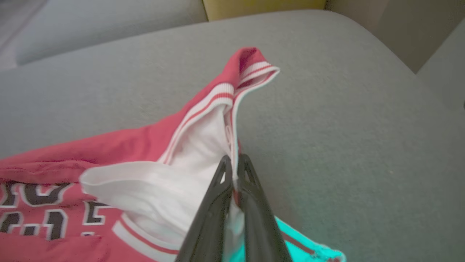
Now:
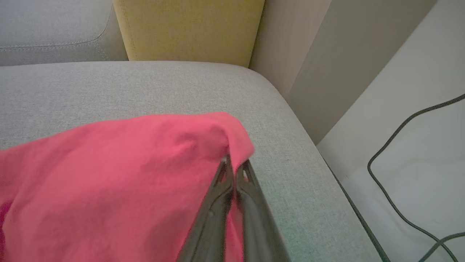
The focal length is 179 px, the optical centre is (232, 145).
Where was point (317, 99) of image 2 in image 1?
[402, 31]
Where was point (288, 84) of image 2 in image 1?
[371, 16]
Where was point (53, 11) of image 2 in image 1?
out of view
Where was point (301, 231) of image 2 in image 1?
[412, 118]
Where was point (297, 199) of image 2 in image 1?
[403, 98]
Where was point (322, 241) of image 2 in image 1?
[432, 126]
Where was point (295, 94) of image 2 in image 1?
[378, 27]
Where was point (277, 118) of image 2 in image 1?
[369, 42]
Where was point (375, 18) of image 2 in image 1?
out of view
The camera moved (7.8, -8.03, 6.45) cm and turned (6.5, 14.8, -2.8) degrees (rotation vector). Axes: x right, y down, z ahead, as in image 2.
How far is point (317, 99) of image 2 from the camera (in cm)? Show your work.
In image 1: (402, 31)
Lens distortion: too large to triangulate
Depth by eye ≈ 42.8 cm
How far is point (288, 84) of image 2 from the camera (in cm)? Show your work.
In image 1: (371, 16)
Lens distortion: too large to triangulate
Depth by eye ≈ 38.4 cm
